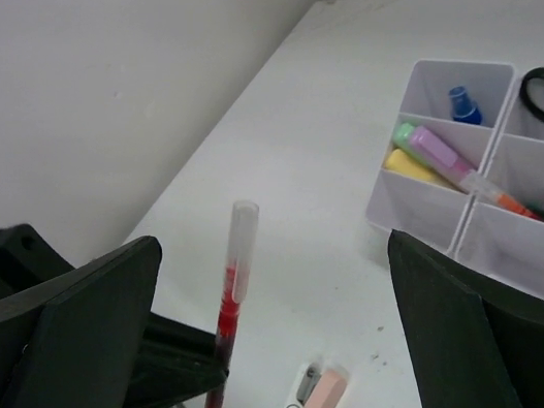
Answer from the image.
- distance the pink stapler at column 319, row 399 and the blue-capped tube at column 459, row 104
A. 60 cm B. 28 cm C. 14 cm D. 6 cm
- B. 28 cm
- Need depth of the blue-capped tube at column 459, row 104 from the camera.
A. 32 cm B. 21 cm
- A. 32 cm
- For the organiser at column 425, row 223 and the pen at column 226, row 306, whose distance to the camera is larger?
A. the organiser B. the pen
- A. the organiser
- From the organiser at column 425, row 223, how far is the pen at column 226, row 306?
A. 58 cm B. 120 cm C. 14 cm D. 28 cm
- D. 28 cm
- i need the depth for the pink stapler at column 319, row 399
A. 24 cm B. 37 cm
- B. 37 cm
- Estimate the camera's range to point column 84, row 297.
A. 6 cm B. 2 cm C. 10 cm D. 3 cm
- C. 10 cm
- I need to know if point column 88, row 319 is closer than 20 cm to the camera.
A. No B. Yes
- B. Yes
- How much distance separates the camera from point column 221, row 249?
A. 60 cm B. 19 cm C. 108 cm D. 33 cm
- A. 60 cm
